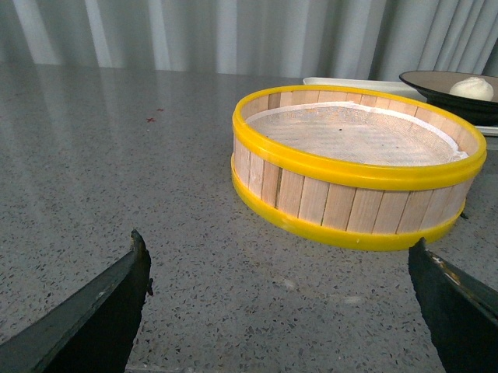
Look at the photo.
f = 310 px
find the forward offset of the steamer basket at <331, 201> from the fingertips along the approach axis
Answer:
Roughly 10.2 cm.
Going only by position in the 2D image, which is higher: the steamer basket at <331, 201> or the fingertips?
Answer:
In the 2D image, the steamer basket at <331, 201> appears higher than the fingertips.
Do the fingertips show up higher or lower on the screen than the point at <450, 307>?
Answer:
The fingertips are higher in the image.
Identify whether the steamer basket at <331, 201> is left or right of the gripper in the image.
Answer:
The steamer basket at <331, 201>? right.
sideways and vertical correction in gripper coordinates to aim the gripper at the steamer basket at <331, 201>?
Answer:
Move the gripper 4.7 cm right and 4.2 cm down.
